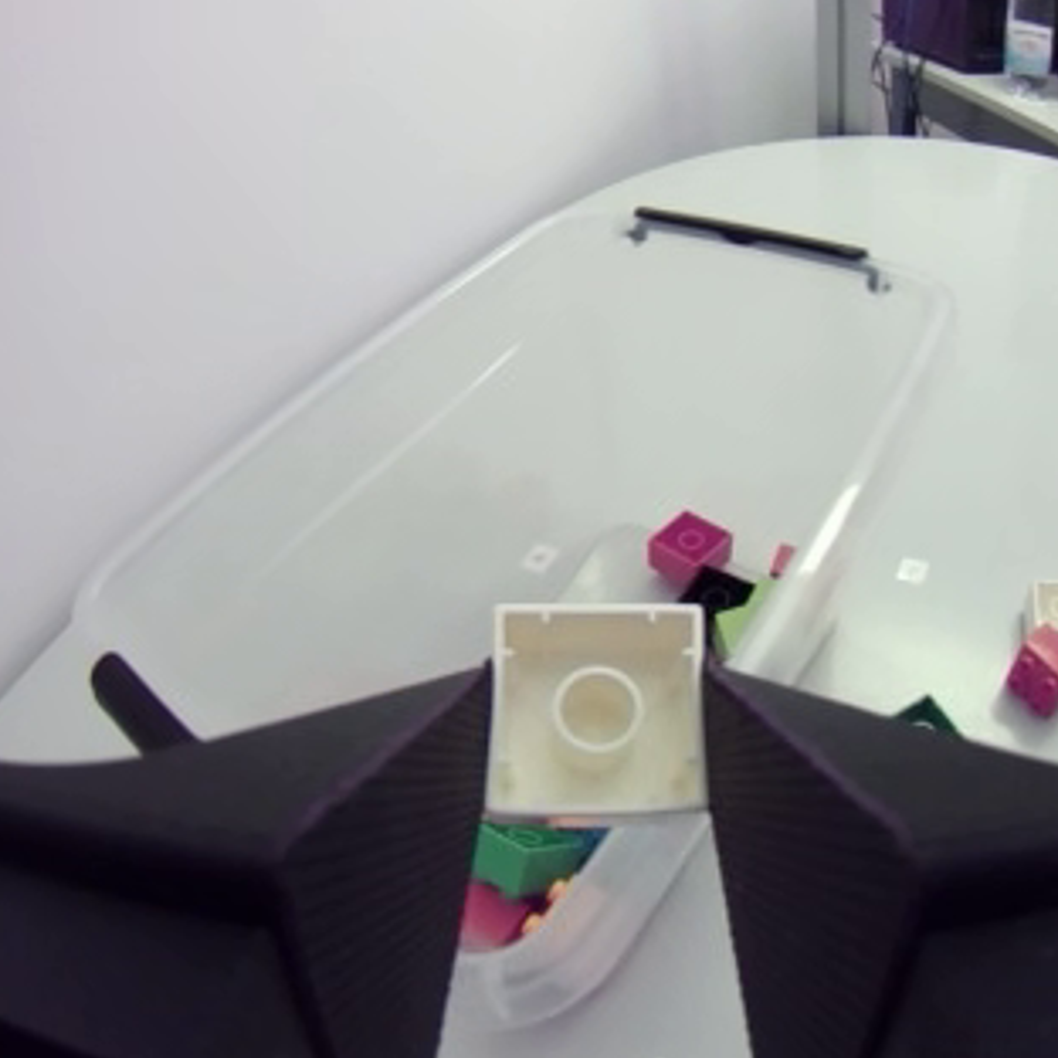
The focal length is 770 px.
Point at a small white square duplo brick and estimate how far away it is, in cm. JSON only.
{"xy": [598, 707], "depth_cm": 11.3}
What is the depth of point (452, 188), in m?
0.66
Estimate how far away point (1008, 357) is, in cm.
51.0
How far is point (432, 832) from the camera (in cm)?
7.5
